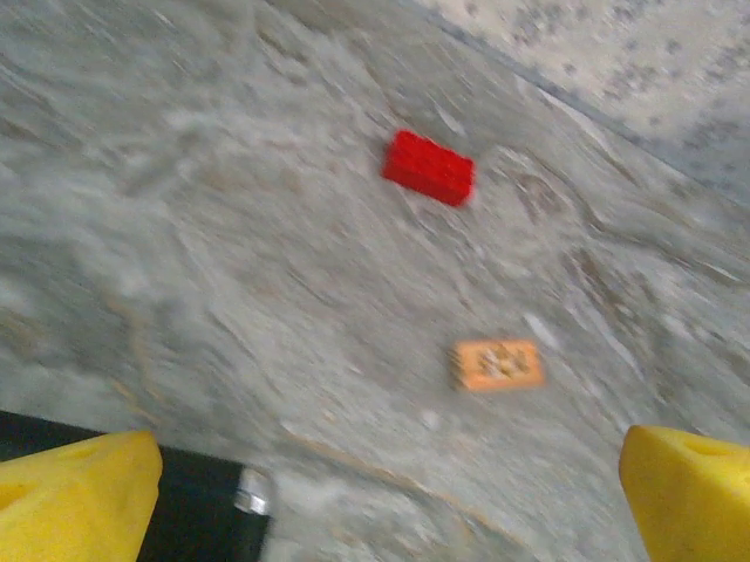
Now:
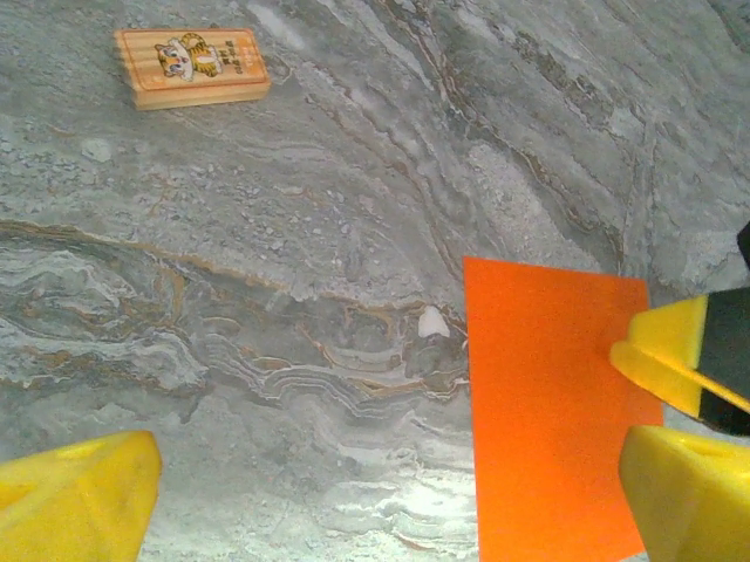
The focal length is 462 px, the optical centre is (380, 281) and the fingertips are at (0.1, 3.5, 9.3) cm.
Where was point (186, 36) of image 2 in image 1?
[496, 346]
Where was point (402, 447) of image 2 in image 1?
out of view
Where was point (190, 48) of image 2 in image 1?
[498, 355]
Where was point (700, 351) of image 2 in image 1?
out of view
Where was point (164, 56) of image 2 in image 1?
[483, 361]
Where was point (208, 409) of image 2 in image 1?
out of view
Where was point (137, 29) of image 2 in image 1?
[466, 338]
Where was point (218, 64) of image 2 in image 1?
[513, 367]
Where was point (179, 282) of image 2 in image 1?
[466, 533]
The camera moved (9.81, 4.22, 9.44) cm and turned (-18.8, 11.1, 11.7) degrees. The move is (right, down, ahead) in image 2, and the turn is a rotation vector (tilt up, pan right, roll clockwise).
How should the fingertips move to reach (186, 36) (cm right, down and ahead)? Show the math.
Match in image 1: (496, 346)
Lens distortion: small
With the camera's turn undone = (496, 346) rotated by (18.8, -11.1, -11.7) degrees = (400, 178)
Parallax in x = 400 - 186 = 214 px
Pixels from centre = 400 - 380 = 20 px
Depth = (focal length × move right - pixels from centre × move ahead) / parallax = (462 × 9.81 - 20 × 9.44) / 214 = (4532.22 - 188.8) / 214 = 4343.42 / 214 = 20.3 cm
Right of the camera ≈ -8.6 cm
Down from the camera ≈ -10.9 cm
Offset = (right, down, depth) - fingertips = (-8.6, -10.9, 20.3) - (0.1, 3.5, 9.3) = (-8.7, -14.4, 11.0) cm
Would closing now pinch that exact spot? no
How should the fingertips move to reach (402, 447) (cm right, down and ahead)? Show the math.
Match in image 1: out of view, so can't triangulate
Estimated depth ≈ 23.5 cm
Right of the camera = (x - centre x) × depth / focal length = (402 - 380) × 23.5 / 462 = 1.1 cm
Down from the camera = (y - centre y) × depth / focal length = (447 - 281) × 23.5 / 462 = 8.4 cm
Offset = (right, down, depth) - fingertips = (1.1, 8.4, 23.5) - (0.1, 3.5, 9.3) = (1.0, 4.9, 14.2) cm
Would closing now pinch that exact spot? no
